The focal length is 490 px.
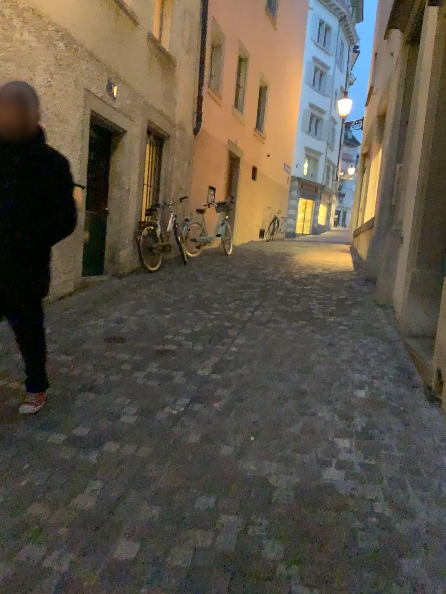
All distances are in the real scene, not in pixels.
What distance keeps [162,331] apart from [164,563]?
2.68 meters

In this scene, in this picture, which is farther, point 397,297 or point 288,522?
point 397,297

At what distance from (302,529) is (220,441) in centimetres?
74

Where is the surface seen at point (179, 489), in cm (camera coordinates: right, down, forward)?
(-18, 83, 206)

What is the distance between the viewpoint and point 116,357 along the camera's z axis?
3566 millimetres

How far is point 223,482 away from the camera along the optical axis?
6.93 ft

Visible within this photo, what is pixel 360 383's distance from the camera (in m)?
3.25

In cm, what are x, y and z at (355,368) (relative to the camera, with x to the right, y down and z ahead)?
(95, 56, 353)

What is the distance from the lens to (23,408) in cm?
261

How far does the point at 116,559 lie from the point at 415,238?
11.6ft

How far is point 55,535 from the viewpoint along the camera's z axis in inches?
69.3

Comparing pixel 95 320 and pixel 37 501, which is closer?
pixel 37 501

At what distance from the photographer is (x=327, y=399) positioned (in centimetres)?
298

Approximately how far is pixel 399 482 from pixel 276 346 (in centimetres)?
196

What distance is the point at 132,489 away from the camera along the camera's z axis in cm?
205

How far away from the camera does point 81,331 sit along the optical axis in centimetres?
411

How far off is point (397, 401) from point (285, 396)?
666 mm

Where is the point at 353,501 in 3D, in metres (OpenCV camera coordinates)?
(0.53, 0.85, 1.99)

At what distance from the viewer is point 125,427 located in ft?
8.48

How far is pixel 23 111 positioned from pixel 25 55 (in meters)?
2.35
